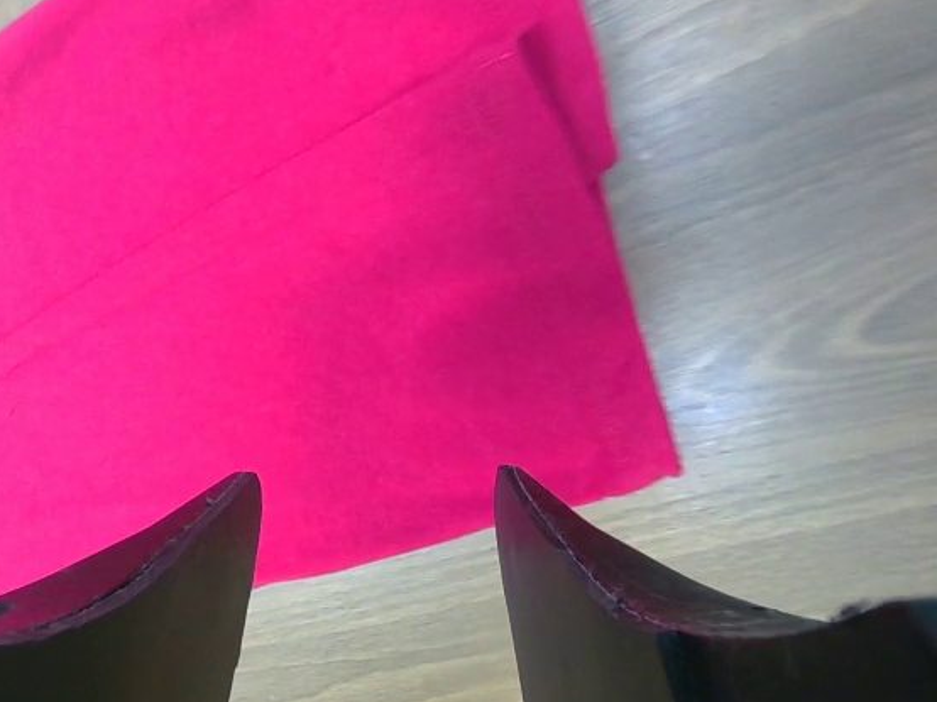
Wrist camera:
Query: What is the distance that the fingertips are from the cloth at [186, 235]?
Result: Approximately 0.116 meters
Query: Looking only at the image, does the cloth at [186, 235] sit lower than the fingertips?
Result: No
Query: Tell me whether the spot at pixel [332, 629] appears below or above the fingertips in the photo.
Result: Below
